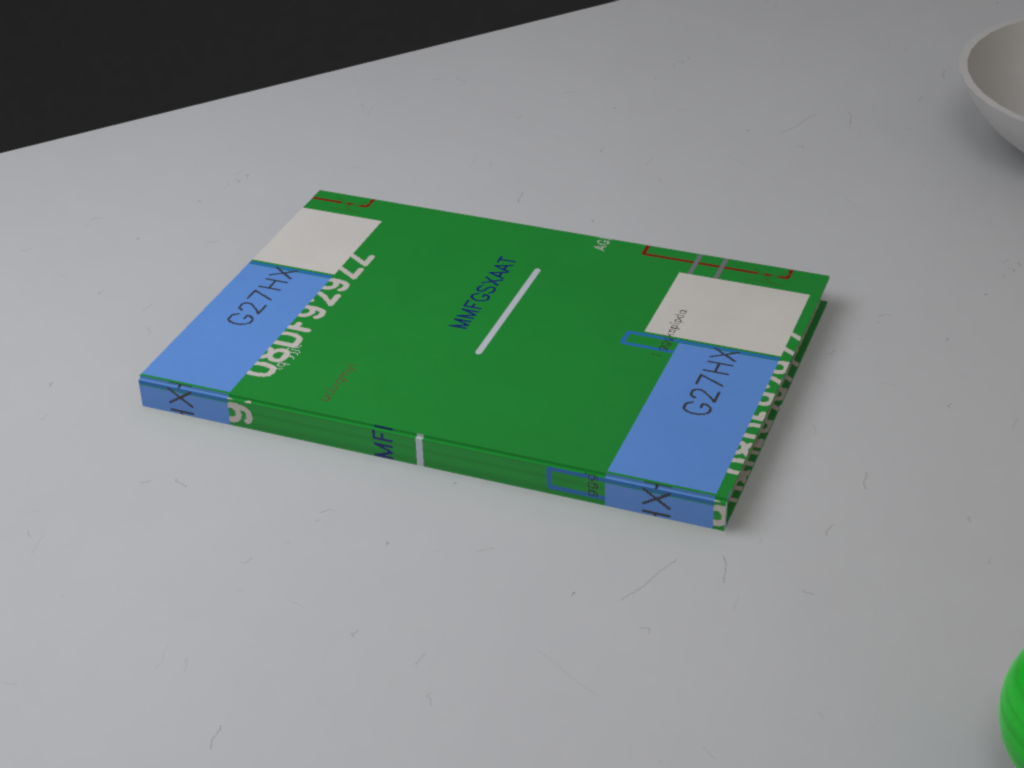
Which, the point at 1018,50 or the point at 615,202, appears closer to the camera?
the point at 615,202

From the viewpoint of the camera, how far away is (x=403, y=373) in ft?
1.755

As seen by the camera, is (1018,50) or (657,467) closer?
(657,467)

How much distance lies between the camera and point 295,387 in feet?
1.739

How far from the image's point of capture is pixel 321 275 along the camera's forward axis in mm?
582

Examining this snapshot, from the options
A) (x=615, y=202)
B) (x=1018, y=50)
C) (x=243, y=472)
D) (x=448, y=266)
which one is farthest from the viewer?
(x=1018, y=50)

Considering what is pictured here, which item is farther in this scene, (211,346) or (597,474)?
(211,346)

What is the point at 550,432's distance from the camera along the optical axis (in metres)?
0.509

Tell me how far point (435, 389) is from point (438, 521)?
0.049 metres

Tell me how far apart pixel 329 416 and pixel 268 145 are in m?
0.194

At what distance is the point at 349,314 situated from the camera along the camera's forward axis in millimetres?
562

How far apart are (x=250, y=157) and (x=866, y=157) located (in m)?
0.224

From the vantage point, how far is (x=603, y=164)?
2.176 feet

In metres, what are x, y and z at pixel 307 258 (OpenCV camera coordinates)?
(-0.066, -0.040, 0.591)

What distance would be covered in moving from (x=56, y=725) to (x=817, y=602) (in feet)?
0.620

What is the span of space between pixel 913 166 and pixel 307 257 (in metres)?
0.223

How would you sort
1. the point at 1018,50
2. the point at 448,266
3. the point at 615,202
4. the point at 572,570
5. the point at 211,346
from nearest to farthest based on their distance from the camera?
the point at 572,570 < the point at 211,346 < the point at 448,266 < the point at 615,202 < the point at 1018,50

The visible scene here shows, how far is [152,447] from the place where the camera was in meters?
0.525

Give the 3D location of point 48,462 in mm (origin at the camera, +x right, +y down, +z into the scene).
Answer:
(-131, 22, 520)

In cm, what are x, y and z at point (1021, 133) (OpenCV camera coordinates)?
(17.4, -8.5, 62.5)

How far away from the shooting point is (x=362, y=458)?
51.8cm

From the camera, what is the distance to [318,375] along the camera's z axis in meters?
0.535

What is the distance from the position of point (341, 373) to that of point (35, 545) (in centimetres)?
10.1
